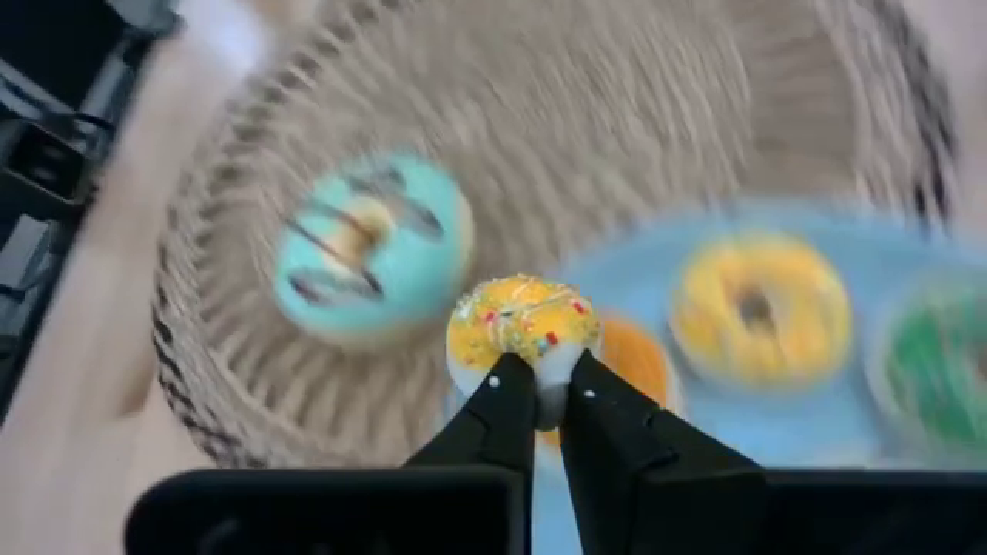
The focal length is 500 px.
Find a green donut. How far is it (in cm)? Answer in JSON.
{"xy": [930, 386], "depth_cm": 11.4}
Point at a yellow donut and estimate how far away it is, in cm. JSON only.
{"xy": [762, 315], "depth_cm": 13.2}
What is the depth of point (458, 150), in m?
0.23
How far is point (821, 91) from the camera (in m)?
0.18
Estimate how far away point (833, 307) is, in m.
0.13
